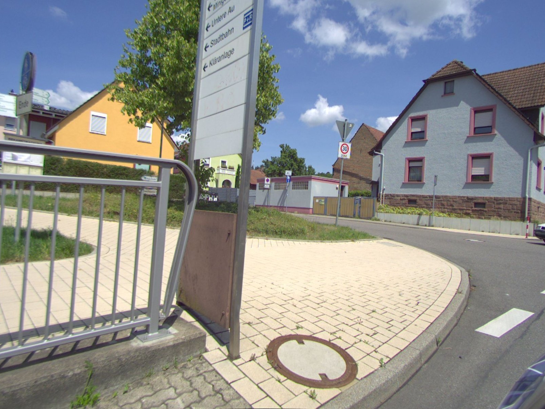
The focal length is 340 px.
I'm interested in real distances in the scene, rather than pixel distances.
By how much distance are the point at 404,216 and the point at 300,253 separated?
17.8 m

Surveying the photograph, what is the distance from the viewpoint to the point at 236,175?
53644 millimetres

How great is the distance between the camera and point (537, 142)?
19001 mm

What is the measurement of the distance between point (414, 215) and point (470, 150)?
5087 millimetres

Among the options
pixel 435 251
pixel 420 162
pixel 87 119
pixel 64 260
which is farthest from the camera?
pixel 87 119

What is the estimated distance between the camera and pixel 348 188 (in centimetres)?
3256

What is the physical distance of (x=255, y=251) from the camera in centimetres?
705

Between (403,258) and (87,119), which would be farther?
(87,119)

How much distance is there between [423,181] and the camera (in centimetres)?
2304

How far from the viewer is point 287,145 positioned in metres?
56.3

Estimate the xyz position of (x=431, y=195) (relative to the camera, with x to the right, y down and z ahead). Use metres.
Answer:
(10.54, -0.60, 22.65)

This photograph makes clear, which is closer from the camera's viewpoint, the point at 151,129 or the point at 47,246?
the point at 47,246

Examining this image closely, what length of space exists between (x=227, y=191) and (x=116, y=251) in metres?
35.8

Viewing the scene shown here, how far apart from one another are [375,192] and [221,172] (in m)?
28.1

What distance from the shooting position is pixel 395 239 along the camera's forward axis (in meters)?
11.8

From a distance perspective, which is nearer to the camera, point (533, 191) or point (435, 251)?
point (435, 251)

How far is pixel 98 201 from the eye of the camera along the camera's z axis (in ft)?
34.3

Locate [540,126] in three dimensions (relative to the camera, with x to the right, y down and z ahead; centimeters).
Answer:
(1575, -440, 2013)

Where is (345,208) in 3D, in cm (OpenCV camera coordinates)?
(583, 34, 2695)

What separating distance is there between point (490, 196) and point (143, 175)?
2217cm

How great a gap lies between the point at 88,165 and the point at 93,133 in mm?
6112

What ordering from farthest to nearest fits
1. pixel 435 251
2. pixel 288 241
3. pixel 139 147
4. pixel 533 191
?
pixel 139 147 > pixel 533 191 > pixel 435 251 > pixel 288 241

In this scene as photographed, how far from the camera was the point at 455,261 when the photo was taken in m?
8.48
